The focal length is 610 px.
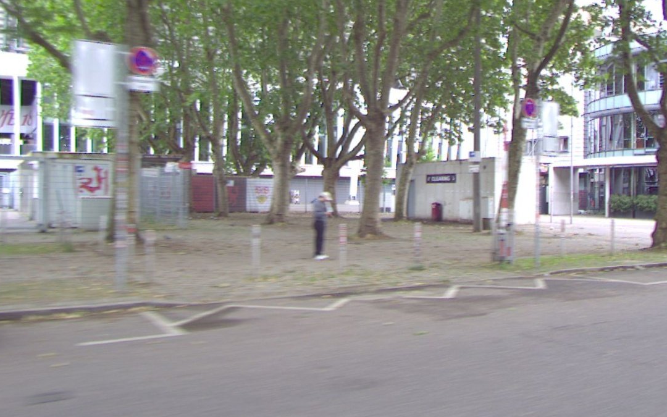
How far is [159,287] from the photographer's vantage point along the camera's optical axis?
981cm

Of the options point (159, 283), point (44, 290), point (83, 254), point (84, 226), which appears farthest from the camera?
point (84, 226)

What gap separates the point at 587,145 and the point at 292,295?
52061mm

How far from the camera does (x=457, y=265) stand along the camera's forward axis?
1339 centimetres

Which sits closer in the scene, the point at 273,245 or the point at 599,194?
the point at 273,245

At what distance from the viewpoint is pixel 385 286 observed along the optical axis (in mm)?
10582

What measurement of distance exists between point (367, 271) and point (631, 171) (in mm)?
45362

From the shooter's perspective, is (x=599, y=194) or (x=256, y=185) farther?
(x=599, y=194)

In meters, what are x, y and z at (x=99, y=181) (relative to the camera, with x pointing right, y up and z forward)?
(-9.31, 1.05, 24.39)

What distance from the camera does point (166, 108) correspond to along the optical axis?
120 feet

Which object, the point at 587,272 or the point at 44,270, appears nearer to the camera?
the point at 44,270

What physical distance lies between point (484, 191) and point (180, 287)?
20157 millimetres

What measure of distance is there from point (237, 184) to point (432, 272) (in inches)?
1363

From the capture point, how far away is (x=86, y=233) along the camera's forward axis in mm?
19051

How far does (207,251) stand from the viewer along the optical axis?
50.0 ft

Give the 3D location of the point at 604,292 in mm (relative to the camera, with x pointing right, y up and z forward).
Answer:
(4406, -1312, 9838)

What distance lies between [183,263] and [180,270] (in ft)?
3.81

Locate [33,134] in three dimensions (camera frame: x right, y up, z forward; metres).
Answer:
(-30.59, 7.20, 62.45)

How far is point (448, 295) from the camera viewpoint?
31.1 ft

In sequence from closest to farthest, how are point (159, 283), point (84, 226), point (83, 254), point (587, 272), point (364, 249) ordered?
point (159, 283) < point (587, 272) < point (83, 254) < point (364, 249) < point (84, 226)

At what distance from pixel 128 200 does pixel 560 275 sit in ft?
37.7

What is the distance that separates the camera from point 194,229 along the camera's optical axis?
2155cm

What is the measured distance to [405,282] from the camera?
1083cm
